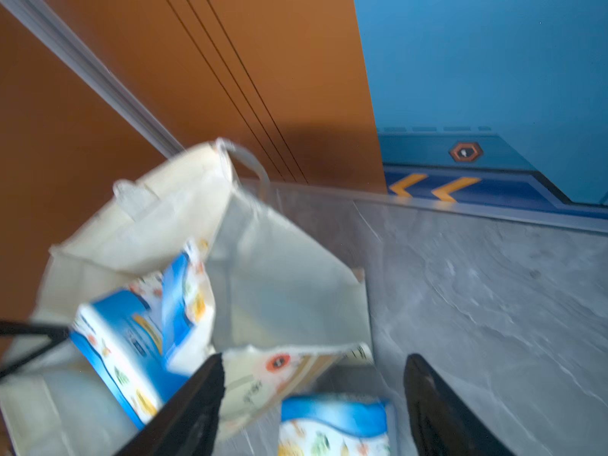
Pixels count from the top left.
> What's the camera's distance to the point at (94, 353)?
10.6 inches, roughly.
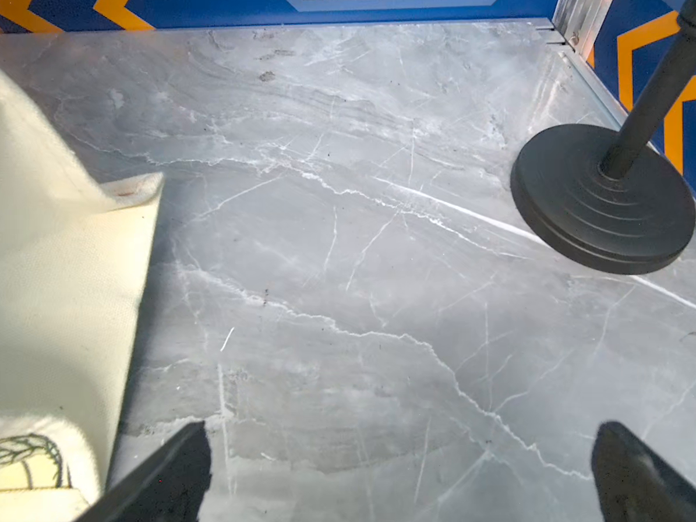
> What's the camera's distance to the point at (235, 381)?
7.8 inches, roughly.
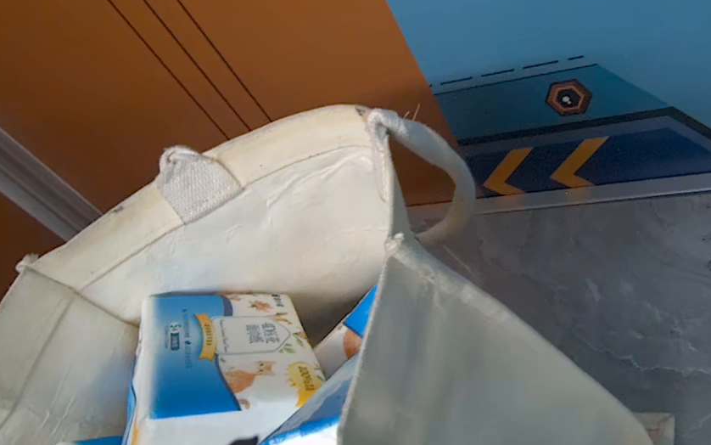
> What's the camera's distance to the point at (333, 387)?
11.3 inches, roughly.
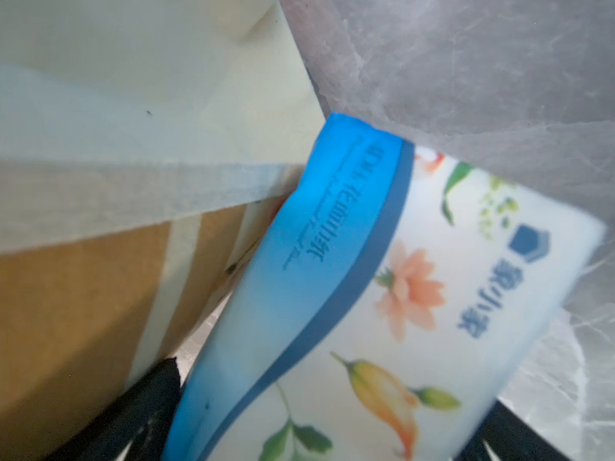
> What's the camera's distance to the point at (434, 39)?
5.7 inches, roughly.
